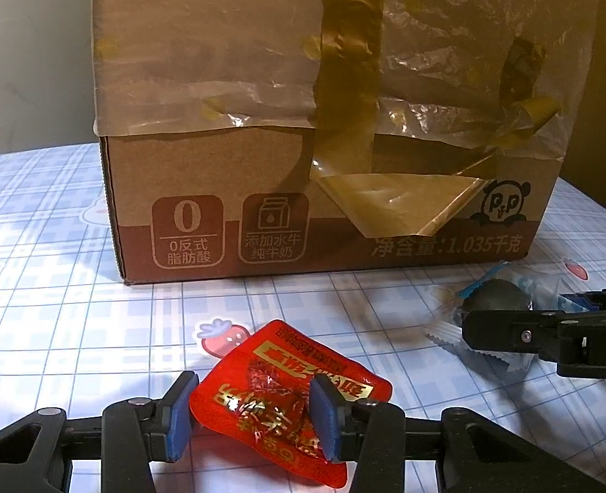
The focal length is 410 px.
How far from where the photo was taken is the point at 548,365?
183 mm

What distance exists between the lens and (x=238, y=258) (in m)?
0.203

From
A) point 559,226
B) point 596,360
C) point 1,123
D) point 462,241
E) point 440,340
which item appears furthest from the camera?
point 1,123

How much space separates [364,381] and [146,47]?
0.152 m

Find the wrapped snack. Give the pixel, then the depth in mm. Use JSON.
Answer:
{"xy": [494, 295], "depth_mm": 192}

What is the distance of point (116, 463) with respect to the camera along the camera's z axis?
0.064m

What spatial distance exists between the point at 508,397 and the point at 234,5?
202 mm

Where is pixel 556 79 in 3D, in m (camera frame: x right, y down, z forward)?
(0.141, -0.094, 0.182)

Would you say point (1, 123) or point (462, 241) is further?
point (1, 123)

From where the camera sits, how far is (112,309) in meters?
0.181

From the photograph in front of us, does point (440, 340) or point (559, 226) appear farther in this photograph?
point (559, 226)

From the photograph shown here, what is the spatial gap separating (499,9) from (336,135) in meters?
0.103

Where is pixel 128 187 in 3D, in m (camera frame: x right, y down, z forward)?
(-0.076, -0.027, 0.168)

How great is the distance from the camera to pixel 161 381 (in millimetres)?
151

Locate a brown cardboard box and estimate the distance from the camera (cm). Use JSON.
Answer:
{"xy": [315, 135], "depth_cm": 17.5}

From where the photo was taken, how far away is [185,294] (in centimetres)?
19.8

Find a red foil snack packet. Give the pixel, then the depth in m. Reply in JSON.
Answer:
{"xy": [287, 394], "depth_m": 0.132}

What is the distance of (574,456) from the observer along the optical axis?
135 mm

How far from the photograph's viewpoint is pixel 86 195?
0.276 m

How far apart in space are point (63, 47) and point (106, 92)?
0.976 m
